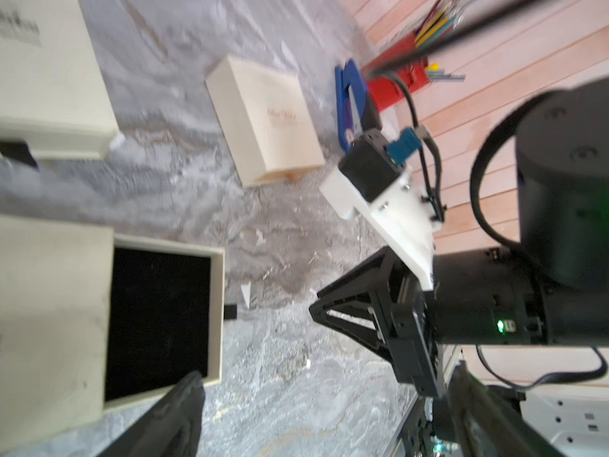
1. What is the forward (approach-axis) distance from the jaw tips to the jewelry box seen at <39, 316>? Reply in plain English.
1.1 cm from the fingertips.
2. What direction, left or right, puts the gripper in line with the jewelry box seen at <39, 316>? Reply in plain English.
Hmm, left.
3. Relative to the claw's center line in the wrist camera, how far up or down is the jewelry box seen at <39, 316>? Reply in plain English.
1.8 cm up relative to the gripper axis.
